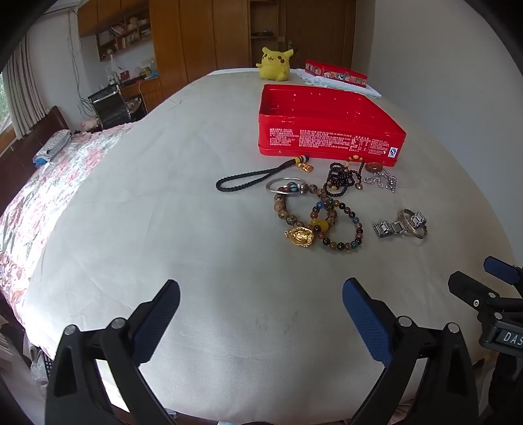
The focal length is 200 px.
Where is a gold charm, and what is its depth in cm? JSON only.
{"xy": [302, 236], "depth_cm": 19.5}
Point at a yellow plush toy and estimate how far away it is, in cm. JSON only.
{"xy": [275, 67], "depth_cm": 63.0}
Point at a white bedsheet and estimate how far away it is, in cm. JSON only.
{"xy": [262, 340], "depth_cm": 14.1}
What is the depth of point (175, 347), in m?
0.135
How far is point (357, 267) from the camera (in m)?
0.179
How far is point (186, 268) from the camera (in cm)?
18.1
